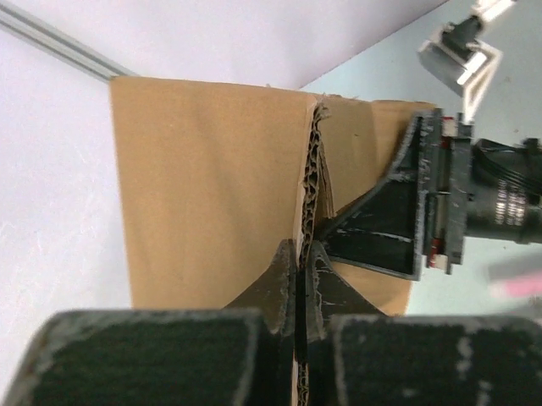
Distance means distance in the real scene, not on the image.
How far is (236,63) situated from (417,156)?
1.777 ft

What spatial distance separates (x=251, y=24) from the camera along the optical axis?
0.595 metres

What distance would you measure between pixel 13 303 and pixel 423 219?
0.562 metres

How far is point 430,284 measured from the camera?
1.327 feet

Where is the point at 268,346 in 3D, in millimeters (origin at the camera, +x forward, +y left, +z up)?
(43, 0, -17)

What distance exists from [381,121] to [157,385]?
0.204 meters

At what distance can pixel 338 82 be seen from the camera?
634mm

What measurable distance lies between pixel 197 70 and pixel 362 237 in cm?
57.9

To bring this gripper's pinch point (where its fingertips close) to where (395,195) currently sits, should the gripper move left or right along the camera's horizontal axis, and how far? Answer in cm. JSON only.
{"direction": "right", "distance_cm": 6.4}

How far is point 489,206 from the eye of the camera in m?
0.203

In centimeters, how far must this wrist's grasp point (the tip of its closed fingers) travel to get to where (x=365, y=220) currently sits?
9.6

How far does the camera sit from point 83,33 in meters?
0.650

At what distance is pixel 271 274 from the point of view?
0.104 meters

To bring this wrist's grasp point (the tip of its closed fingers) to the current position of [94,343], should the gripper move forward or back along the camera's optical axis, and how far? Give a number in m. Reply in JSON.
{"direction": "back", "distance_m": 0.114}

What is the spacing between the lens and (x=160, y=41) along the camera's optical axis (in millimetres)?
648

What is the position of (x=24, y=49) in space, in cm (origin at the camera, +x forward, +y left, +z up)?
(63.6, 40.0, 25.2)

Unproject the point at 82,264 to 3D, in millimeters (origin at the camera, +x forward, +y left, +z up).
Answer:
(607, 296, -97)

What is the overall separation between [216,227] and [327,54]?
1.813 feet

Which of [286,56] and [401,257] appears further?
[286,56]

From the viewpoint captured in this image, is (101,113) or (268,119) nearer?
(268,119)

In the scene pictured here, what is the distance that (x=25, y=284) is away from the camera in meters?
0.548

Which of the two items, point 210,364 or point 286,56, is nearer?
point 210,364

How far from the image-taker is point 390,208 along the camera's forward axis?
22.2 cm

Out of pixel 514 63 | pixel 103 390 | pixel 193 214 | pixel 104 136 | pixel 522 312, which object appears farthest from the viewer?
pixel 104 136

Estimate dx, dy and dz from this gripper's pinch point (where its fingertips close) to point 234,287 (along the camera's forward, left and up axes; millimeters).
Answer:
(28, 30, -22)

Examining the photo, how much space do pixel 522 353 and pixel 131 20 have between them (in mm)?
706

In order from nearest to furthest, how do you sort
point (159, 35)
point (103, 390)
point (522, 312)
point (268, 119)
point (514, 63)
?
point (103, 390) → point (268, 119) → point (522, 312) → point (514, 63) → point (159, 35)
